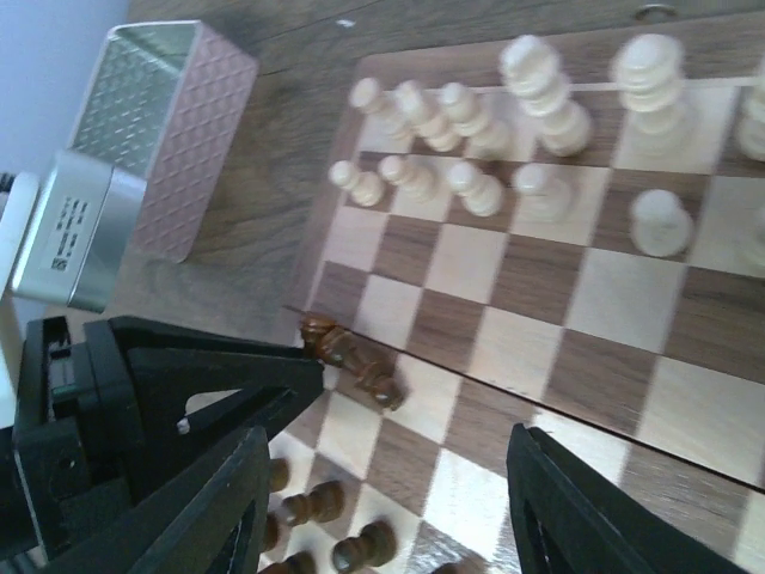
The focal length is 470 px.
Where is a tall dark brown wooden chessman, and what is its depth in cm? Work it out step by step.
Location: (330, 343)
Endpoints: (301, 324), (403, 395)
Size in the image = √((403 - 301)² + (395 - 324)²) = 124 px
True size ≈ 5.3 cm
Distance = focal length · true size / size in the image = 470 · 5.3 / 124 = 20.1 cm
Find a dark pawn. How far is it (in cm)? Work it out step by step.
Location: (323, 505)
Endpoints: (279, 517), (343, 496)
Size in the image = √((343 - 279)² + (517 - 496)²) = 67 px
True size ≈ 2.9 cm
Distance = focal length · true size / size in the image = 470 · 2.9 / 67 = 20.3 cm
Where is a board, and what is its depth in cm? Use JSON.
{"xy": [508, 319], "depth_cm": 17.7}
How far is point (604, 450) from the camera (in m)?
0.150
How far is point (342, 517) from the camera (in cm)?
20.4
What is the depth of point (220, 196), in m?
0.355
